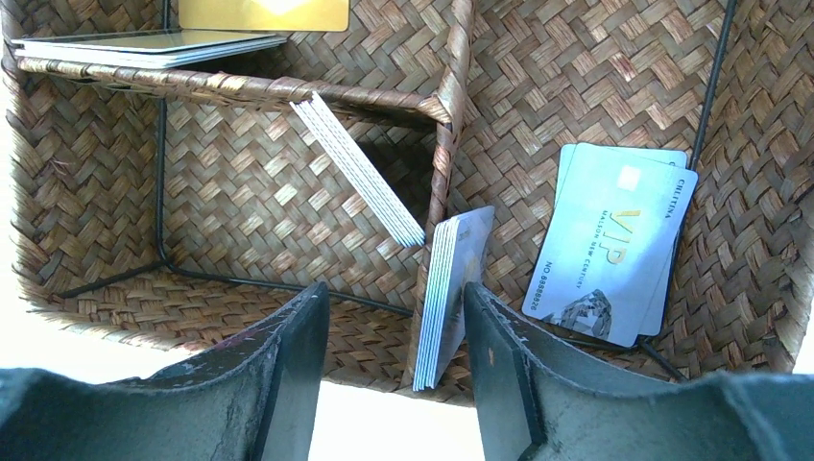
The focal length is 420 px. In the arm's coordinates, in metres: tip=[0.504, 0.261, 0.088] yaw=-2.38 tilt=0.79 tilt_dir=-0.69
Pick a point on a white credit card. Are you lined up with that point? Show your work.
White credit card: at (626, 192)
Spot straight below the gripper: (412, 265)
Gap right in the image ~ 0.097 m
Gap up in the image ~ 0.036 m
Image right, in the arm's axes = (cos(yaw), sin(yaw)) = (cos(-2.38), sin(-2.38)) = (-0.724, -0.690)
Image up, in the arm's axes = (-sin(yaw), cos(yaw)) = (0.690, -0.724)
Move = gap right * image right + gap up * image up = 0.097 * (-0.724, -0.690) + 0.036 * (0.690, -0.724) = (-0.045, -0.093) m
Goal = tip + move = (0.504, 0.261) + (-0.045, -0.093) = (0.459, 0.168) m
Length of the move = sqrt((-0.045)**2 + (-0.093)**2) = 0.103 m
Lined up (within 0.02 m)? 0.103 >= 0.02, so no
